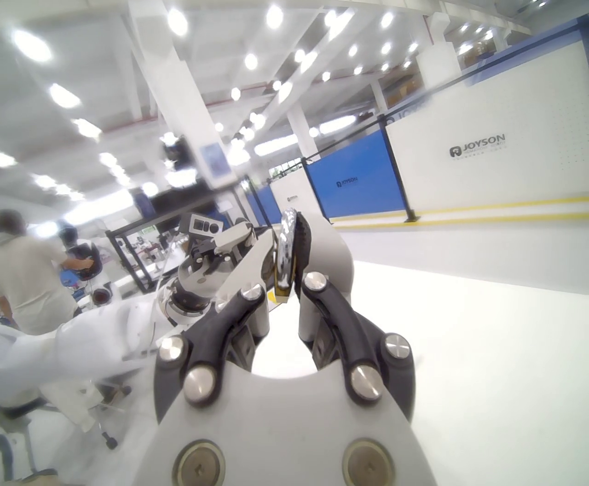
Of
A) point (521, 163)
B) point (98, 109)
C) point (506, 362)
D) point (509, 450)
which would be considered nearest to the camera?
point (509, 450)

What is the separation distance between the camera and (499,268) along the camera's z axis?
1.258 meters

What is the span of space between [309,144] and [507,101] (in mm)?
5606

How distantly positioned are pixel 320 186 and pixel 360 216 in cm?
74.5

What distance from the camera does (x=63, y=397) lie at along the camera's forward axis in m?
0.903

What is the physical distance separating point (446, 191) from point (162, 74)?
3674 millimetres

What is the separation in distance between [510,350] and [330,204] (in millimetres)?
3128

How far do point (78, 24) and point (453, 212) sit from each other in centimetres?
498.9

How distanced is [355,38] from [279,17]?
2.065 metres

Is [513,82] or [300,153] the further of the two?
[300,153]

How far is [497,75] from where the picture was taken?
54.46 inches

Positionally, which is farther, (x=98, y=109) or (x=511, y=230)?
(x=98, y=109)

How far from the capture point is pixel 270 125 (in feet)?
21.609

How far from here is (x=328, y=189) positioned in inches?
126.92

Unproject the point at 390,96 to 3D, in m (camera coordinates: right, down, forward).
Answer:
(2.969, -4.040, 6.264)

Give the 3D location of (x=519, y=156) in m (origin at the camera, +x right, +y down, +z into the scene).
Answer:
(1.700, -0.577, 1.504)

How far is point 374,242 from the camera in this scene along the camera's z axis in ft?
7.839

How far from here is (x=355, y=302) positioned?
1.892ft

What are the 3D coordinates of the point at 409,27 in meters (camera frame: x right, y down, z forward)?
(2.902, -5.004, 4.939)

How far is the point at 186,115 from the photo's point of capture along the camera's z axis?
3014 mm

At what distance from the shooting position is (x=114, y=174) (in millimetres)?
5606

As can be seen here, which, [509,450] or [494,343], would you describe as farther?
[494,343]

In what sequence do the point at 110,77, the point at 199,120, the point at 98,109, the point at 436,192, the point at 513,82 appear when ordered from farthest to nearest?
the point at 98,109, the point at 110,77, the point at 199,120, the point at 436,192, the point at 513,82
